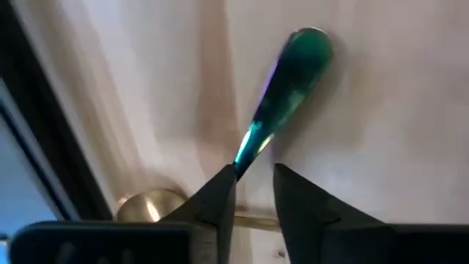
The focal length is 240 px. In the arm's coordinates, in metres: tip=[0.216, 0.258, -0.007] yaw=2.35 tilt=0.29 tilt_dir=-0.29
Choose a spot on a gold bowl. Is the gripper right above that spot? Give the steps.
Gold bowl: pixel (150, 205)
Going straight down, the gripper lands at: (258, 175)
Error right in the picture ~ -0.055 m
Error up in the picture ~ -0.023 m
Picture right, in the arm's axes = (cos(yaw), sin(yaw)) = (cos(2.35), sin(2.35)) = (-0.703, 0.711)
Picture up, in the arm's axes = (-sin(yaw), cos(yaw)) = (-0.711, -0.703)
Move = error right * picture right + error up * picture up = -0.055 * (-0.703, 0.711) + (-0.023) * (-0.711, -0.703) = (0.055, -0.023) m
Goal = tip + move = (0.216, 0.258) + (0.055, -0.023) = (0.271, 0.235) m
Length of the move = sqrt(0.055**2 + (-0.023)**2) = 0.060 m
Lined up (within 0.02 m)? 0.060 >= 0.02, so no
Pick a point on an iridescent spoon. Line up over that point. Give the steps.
Iridescent spoon: pixel (293, 73)
Going straight down, the gripper lands at: (258, 175)
Error right in the picture ~ 0.012 m
Error up in the picture ~ 0.049 m
Picture right, in the arm's axes = (cos(yaw), sin(yaw)) = (cos(2.35), sin(2.35)) = (-0.703, 0.711)
Picture up, in the arm's axes = (-sin(yaw), cos(yaw)) = (-0.711, -0.703)
Move = error right * picture right + error up * picture up = 0.012 * (-0.703, 0.711) + 0.049 * (-0.711, -0.703) = (-0.043, -0.026) m
Goal = tip + move = (0.216, 0.258) + (-0.043, -0.026) = (0.173, 0.232) m
Length of the move = sqrt((-0.043)**2 + (-0.026)**2) = 0.050 m
Lined up to begin with (within 0.02 m)? 0.050 >= 0.02, so no
